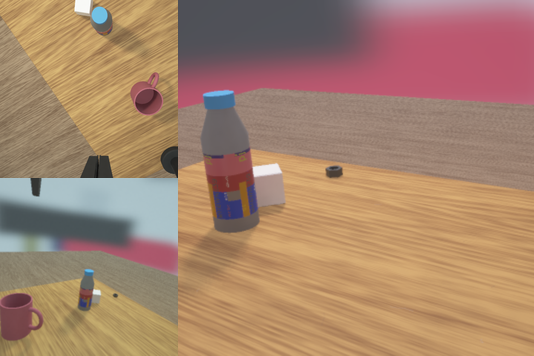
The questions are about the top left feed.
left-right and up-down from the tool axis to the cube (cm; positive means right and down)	(-5.1, -20.5)
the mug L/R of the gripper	right
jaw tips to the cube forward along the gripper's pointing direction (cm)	30.3
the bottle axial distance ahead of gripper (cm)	19.9
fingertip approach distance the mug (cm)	32.8
